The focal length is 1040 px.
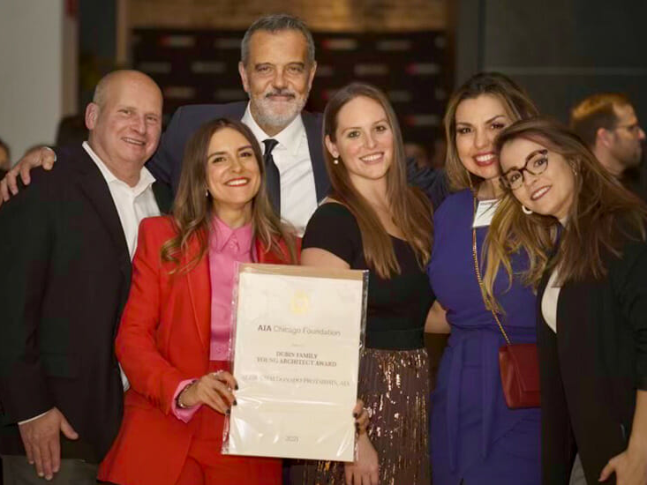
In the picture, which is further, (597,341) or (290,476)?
(290,476)

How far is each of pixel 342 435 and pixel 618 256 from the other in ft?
2.78

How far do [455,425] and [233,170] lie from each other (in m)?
0.99

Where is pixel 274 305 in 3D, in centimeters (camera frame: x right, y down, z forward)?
(-13, 17, 274)

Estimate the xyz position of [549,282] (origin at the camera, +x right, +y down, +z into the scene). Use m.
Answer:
(0.61, 0.11, 2.82)

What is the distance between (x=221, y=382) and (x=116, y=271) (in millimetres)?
577

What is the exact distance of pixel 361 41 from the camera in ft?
33.9

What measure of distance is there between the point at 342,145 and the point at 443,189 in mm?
449

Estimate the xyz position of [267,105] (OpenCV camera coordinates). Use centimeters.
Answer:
(-20, -49, 372)

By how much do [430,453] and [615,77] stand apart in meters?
4.78

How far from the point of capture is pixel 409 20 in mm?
10775

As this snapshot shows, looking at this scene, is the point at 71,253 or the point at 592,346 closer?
the point at 592,346

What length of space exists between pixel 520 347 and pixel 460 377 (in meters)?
0.20

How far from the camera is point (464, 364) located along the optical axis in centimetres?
304

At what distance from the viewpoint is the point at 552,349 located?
9.20 feet

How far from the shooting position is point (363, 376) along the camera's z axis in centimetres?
303

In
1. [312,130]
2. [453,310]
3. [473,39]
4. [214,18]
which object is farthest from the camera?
[214,18]

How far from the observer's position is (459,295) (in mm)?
3052

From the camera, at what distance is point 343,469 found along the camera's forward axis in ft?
9.87

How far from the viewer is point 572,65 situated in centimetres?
726

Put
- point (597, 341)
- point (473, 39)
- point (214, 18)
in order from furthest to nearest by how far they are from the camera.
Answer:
point (214, 18) → point (473, 39) → point (597, 341)

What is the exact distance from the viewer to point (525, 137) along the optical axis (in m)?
2.80

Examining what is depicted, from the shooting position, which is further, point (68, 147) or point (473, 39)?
point (473, 39)
